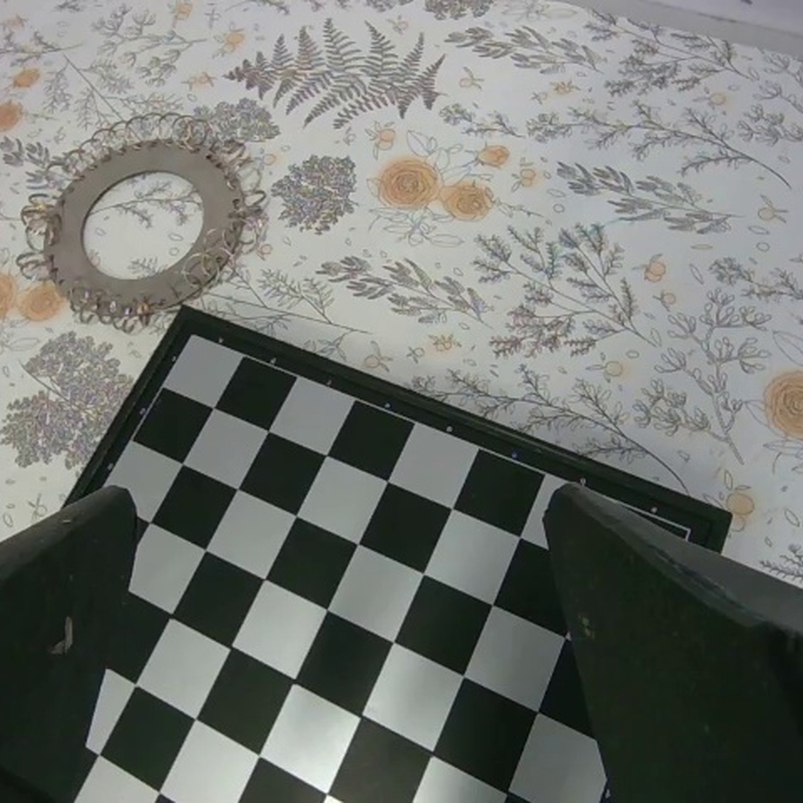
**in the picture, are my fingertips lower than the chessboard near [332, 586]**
No.

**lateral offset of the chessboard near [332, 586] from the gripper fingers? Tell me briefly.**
0.6 cm left to line up with the chessboard.

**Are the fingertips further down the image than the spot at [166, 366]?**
Yes.

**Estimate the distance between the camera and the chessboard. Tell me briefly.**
35.7 cm or so.

